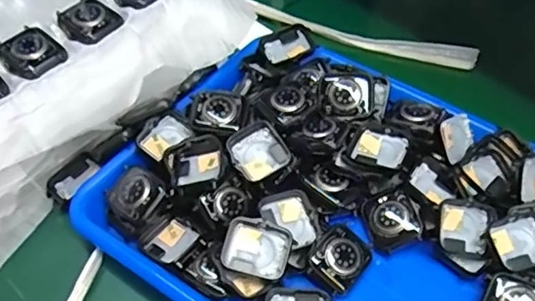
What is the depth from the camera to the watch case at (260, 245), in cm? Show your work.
Edges: (224, 237), (288, 259)
Real size parallel to the image plane: about 4.4 cm
Apparent size = sqrt((288 - 224)^2 + (259 - 237)^2) = 68 px
Focal length: about 530 px
Distance from the camera = focal length * real size / apparent size = 530 * 4.4 / 68 = 34.3 cm
